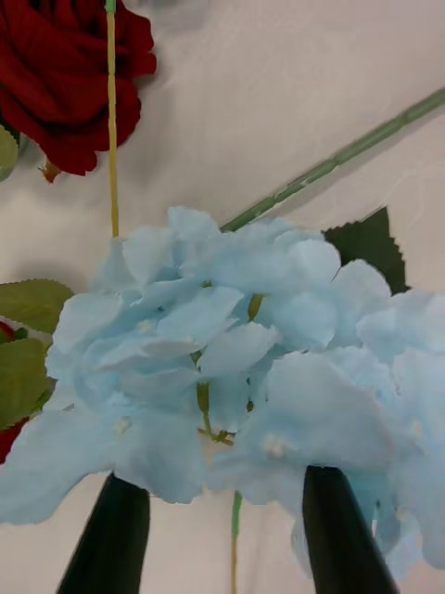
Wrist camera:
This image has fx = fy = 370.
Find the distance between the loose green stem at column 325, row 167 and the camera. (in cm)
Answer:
The picture puts the loose green stem at column 325, row 167 at a depth of 17.2 centimeters.
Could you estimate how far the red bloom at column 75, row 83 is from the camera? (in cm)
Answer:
Measured from the camera, the red bloom at column 75, row 83 is 15.4 centimeters away.
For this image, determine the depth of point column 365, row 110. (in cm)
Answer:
In camera coordinates, point column 365, row 110 has a depth of 16.4 centimeters.
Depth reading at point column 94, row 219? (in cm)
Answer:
The distance from the camera to point column 94, row 219 comes out to 21.6 centimeters.
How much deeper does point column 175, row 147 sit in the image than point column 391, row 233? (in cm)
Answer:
Point column 175, row 147 is more remote from the camera than point column 391, row 233 by 2.8 centimeters.
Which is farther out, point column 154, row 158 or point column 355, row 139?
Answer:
Of the pair point column 154, row 158 and point column 355, row 139, the one farther out is point column 154, row 158.
